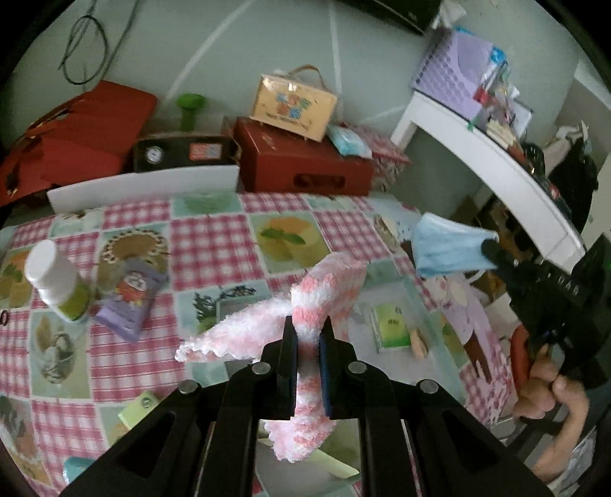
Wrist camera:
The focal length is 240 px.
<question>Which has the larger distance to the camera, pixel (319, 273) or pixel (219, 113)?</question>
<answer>Between pixel (319, 273) and pixel (219, 113), the one lying at greater depth is pixel (219, 113).</answer>
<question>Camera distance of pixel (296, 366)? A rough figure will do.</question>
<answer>The z-distance from the camera to pixel (296, 366) is 86 mm.</answer>
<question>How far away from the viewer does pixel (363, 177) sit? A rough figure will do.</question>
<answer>The distance from the camera to pixel (363, 177) is 585 mm.</answer>
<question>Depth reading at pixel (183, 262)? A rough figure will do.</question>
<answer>In this image, the depth of pixel (183, 262) is roughly 279 mm.</answer>
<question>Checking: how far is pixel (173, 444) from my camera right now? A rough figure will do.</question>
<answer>By my estimate, pixel (173, 444) is 41 mm from the camera.</answer>
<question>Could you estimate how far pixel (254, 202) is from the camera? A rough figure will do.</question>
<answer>In camera coordinates, pixel (254, 202) has a depth of 387 mm.</answer>
